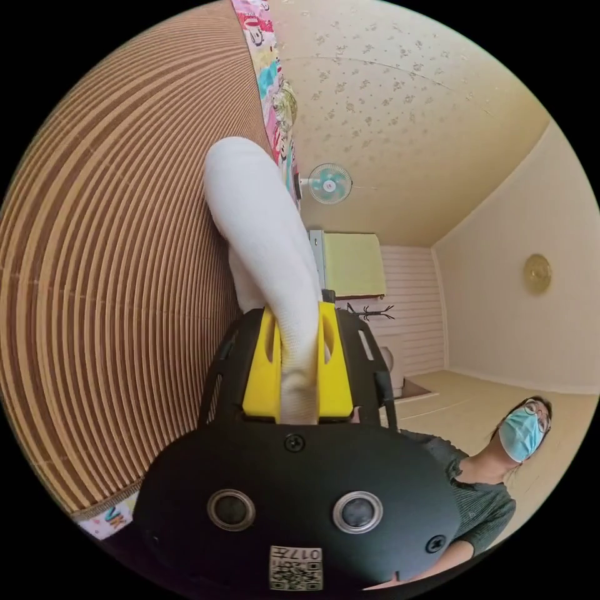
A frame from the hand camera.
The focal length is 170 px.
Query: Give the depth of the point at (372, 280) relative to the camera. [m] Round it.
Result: 2.6 m.
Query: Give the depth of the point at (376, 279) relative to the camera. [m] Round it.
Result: 2.6 m.
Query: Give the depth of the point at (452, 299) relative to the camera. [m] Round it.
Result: 2.4 m.
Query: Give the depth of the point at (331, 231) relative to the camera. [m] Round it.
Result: 2.6 m.
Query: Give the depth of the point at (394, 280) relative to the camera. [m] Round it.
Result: 2.8 m.
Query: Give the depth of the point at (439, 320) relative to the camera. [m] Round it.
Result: 2.7 m.
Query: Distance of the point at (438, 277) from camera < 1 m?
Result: No.
